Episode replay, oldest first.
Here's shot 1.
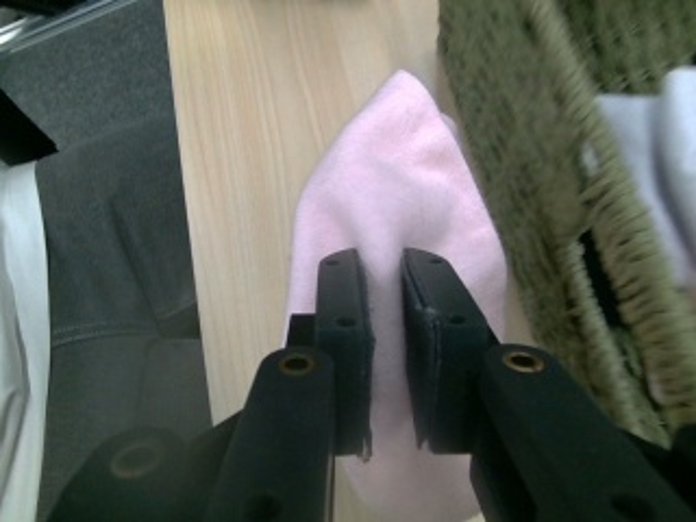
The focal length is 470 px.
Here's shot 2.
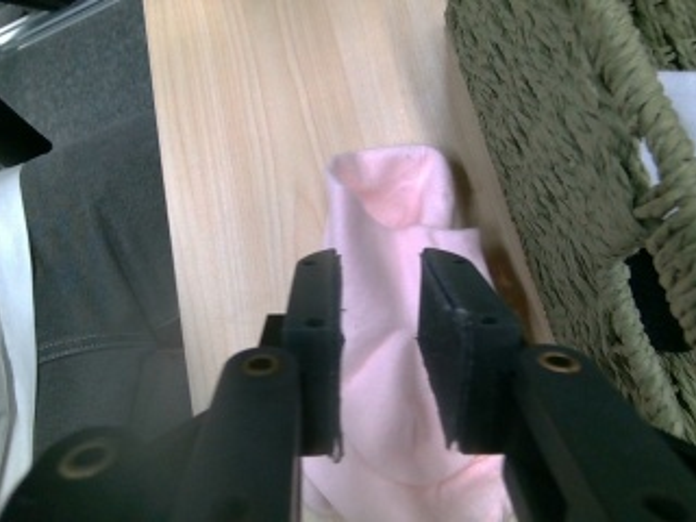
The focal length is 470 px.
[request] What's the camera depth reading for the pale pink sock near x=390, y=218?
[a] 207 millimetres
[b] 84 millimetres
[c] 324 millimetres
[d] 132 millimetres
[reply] [a] 207 millimetres
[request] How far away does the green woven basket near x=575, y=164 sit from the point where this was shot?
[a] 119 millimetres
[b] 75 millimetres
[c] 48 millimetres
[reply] [a] 119 millimetres
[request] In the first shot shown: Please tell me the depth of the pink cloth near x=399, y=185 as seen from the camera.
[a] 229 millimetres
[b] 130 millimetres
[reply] [b] 130 millimetres
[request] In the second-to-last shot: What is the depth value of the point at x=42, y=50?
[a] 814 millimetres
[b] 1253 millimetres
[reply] [b] 1253 millimetres
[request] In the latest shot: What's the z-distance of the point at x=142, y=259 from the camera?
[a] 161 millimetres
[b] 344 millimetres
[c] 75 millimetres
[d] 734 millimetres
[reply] [b] 344 millimetres
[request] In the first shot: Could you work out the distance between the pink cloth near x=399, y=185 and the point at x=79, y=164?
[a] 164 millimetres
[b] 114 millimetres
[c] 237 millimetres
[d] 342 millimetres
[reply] [d] 342 millimetres
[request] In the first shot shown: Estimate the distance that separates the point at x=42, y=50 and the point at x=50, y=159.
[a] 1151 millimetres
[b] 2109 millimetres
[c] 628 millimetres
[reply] [a] 1151 millimetres
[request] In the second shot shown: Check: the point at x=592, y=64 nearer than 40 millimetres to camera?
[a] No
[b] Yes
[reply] [a] No
